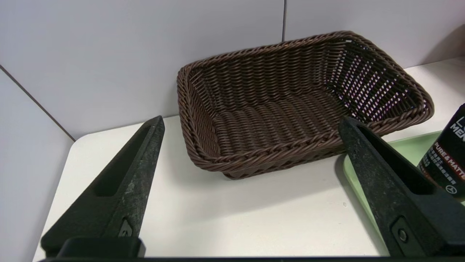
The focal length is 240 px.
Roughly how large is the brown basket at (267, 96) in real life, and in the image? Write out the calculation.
Physical size ≈ 29.9 cm
Edges: (181, 127), (411, 77)
Size in pixels = √((411 − 181)² + (127 − 77)²) = 235 px
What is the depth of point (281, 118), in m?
0.40
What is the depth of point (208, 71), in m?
0.37
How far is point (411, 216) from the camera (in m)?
0.07
